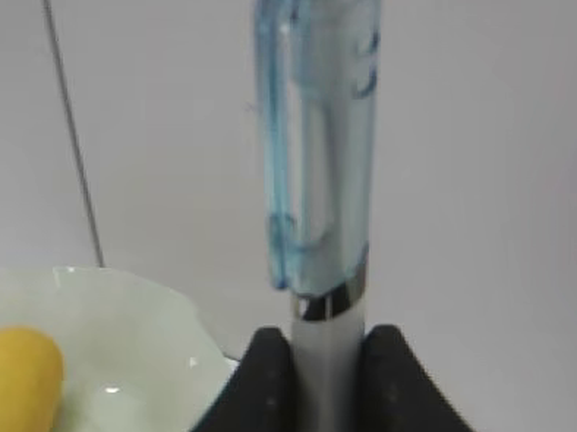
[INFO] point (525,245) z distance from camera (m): 0.306
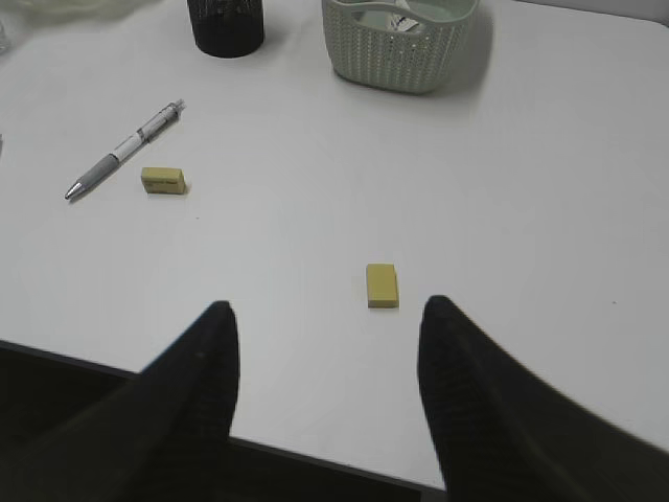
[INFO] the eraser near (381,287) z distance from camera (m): 0.377
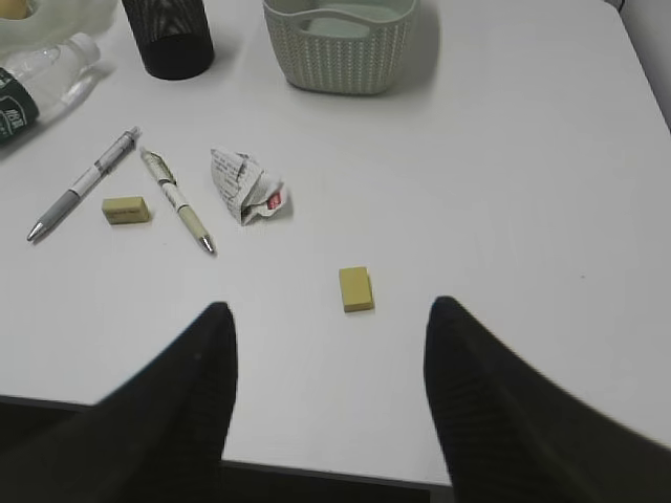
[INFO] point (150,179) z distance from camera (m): 0.467
